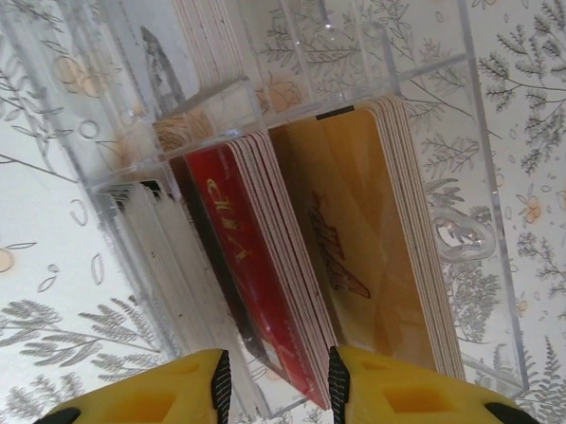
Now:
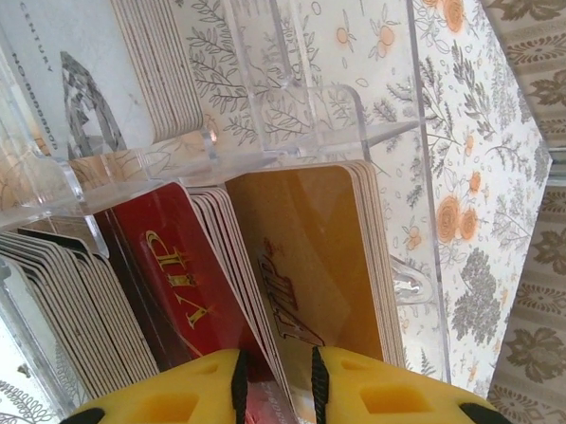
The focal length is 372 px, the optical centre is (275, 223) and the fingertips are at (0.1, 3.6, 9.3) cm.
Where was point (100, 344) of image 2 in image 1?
[171, 269]
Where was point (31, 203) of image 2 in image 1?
[136, 160]
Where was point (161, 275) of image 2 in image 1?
[217, 217]
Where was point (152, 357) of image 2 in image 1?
[218, 283]
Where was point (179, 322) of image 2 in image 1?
[229, 259]
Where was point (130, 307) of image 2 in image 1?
[198, 240]
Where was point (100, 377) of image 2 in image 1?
[174, 298]
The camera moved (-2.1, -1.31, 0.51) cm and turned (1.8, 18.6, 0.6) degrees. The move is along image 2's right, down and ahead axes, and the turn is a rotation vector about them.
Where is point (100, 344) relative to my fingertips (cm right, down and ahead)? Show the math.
Same point in image 1: (171, 269)
Lens distortion: small
Corrected for the turn = (171, 269) rotated by (-1.8, -18.6, -0.6) degrees = (22, 292)
Disparity in x = 22 - 100 = -78 px
Pixels from centre = 22 - 275 = -253 px
Depth = (focal length * move right - pixels from centre * move ahead) / disparity = (372 * (-2.1) - (-253) * 0.51) / (-78) = (-781.2 - (-129.03)) / (-78) = -652.17 / (-78) = 8.4 cm
Right of the camera = (x - centre x) * depth / focal length = (100 - 275) * 8.4 / 372 = -4.0 cm
Down from the camera = (y - centre y) * depth / focal length = (344 - 223) * 8.4 / 372 = 2.7 cm
From the fingertips = (right, down, depth) - fingertips = (-4.0, 2.7, 8.4) - (0.1, 3.6, 9.3) = (-4.1, -0.9, -0.9) cm
Between the fingers? maybe
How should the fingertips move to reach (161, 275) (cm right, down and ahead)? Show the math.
Same point in image 1: (217, 217)
Lens distortion: small
Corrected for the turn = (217, 217) rotated by (-1.8, -18.6, -0.6) degrees = (82, 230)
Disparity in x = 82 - 161 = -79 px
Pixels from centre = 82 - 275 = -193 px
Depth = (focal length * move right - pixels from centre * move ahead) / disparity = (372 * (-2.1) - (-193) * 0.51) / (-79) = (-781.2 - (-98.43)) / (-79) = -682.77 / (-79) = 8.6 cm
Right of the camera = (x - centre x) * depth / focal length = (161 - 275) * 8.6 / 372 = -2.6 cm
Down from the camera = (y - centre y) * depth / focal length = (275 - 223) * 8.6 / 372 = 1.2 cm
From the fingertips = (right, down, depth) - fingertips = (-2.6, 1.2, 8.6) - (0.1, 3.6, 9.3) = (-2.7, -2.4, -0.7) cm
Between the fingers? no
